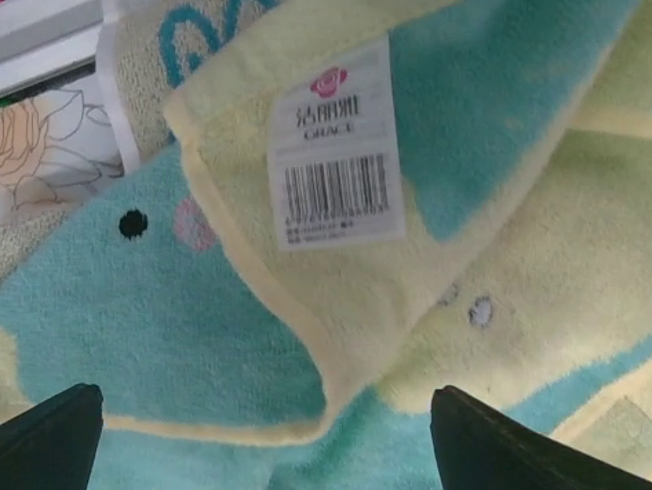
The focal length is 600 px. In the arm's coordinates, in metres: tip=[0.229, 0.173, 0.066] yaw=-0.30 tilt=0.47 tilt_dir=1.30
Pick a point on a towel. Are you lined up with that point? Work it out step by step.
Towel: pixel (266, 356)
Where the gripper would land: (267, 371)
Offset right in the image ≈ 0.000 m
Offset up in the image ≈ 0.003 m
Image right, in the arm's axes = (cos(yaw), sin(yaw)) = (cos(-0.30), sin(-0.30)) = (0.955, -0.296)
Image up, in the arm's axes = (-sin(yaw), cos(yaw)) = (0.296, 0.955)
Move = offset right × image right + offset up × image up = 0.000 × (0.955, -0.296) + 0.003 × (0.296, 0.955) = (0.001, 0.003) m
Target = tip + move = (0.229, 0.173) + (0.001, 0.003) = (0.230, 0.176) m
Distance to move = √(0.001² + 0.003²) = 0.003 m
Lined up (within 0.02 m)? 0.003 < 0.02, so yes
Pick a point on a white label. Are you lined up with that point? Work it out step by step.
White label: pixel (335, 177)
Where the gripper would land: (267, 371)
Offset right in the image ≈ 0.016 m
Offset up in the image ≈ 0.052 m
Image right, in the arm's axes = (cos(yaw), sin(yaw)) = (cos(-0.30), sin(-0.30)) = (0.955, -0.296)
Image up, in the arm's axes = (-sin(yaw), cos(yaw)) = (0.296, 0.955)
Move = offset right × image right + offset up × image up = 0.016 × (0.955, -0.296) + 0.052 × (0.296, 0.955) = (0.031, 0.045) m
Target = tip + move = (0.229, 0.173) + (0.031, 0.045) = (0.260, 0.218) m
Distance to move = √(0.031² + 0.045²) = 0.055 m
Lined up (within 0.02 m)? 0.055 ≥ 0.02, so no
